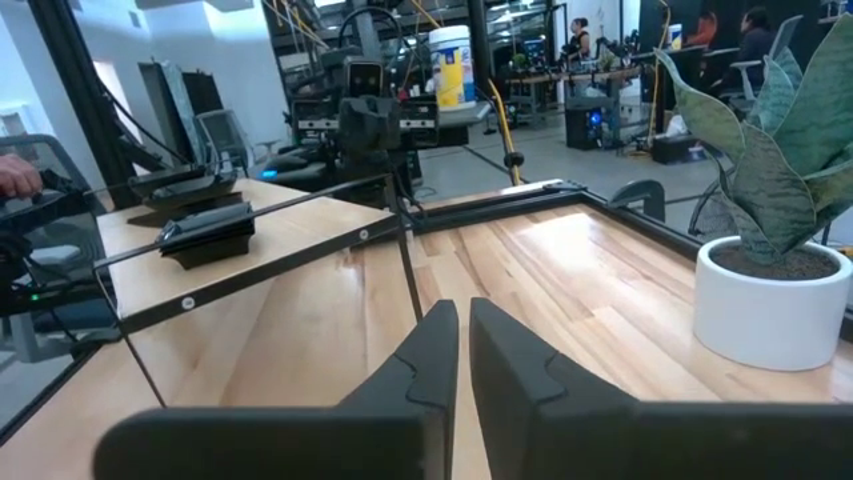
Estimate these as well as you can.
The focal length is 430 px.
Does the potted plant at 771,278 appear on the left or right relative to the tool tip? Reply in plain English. Relative to the end effector, the potted plant at 771,278 falls on the right.
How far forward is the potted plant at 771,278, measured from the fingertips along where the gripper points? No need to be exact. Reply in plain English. In the pointing direction, the distance still to close between the jaws and the potted plant at 771,278 is 19 centimetres.
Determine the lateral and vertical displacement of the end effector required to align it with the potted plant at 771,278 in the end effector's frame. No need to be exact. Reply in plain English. To line the gripper up with the potted plant at 771,278 in its own frame, it should move 25 centimetres right and 8 centimetres down.
